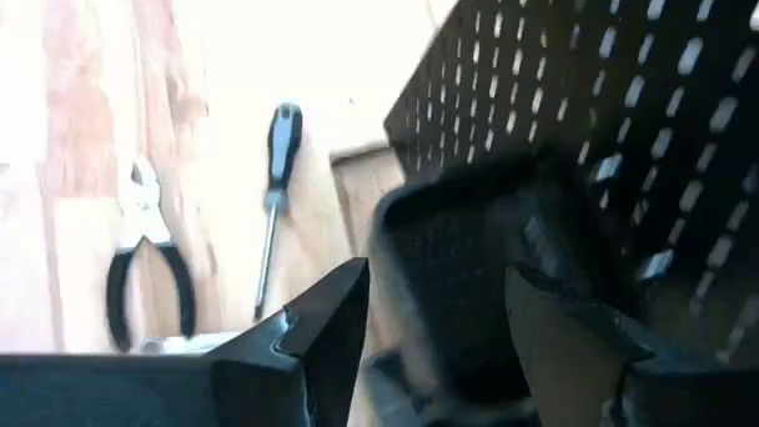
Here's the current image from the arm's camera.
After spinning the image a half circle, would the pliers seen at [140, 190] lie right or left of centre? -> Right
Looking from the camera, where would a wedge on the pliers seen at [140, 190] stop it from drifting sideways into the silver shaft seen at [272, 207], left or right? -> Right
